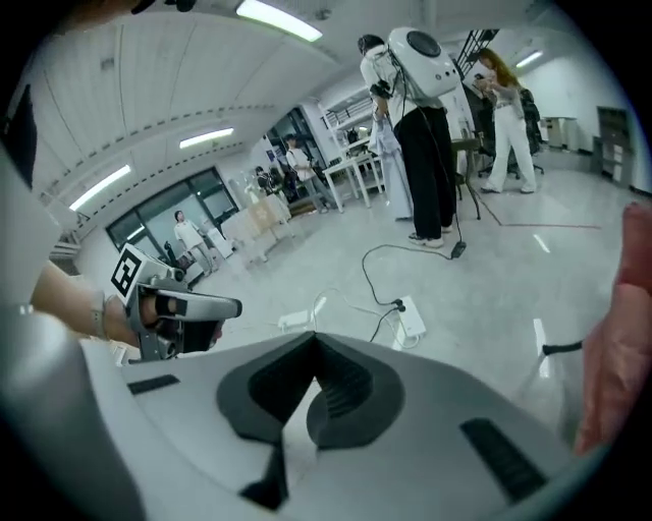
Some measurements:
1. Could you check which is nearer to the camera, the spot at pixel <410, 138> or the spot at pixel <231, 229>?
The spot at pixel <410, 138>
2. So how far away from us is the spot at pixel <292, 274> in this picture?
1.56 meters
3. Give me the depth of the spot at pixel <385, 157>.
1.20 meters
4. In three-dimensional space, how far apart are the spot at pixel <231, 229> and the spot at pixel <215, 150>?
3.32 meters
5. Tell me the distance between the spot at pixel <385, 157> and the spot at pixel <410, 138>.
0.56 meters
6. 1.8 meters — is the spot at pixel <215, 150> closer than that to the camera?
No
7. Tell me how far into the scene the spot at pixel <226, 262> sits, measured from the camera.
3.54 meters
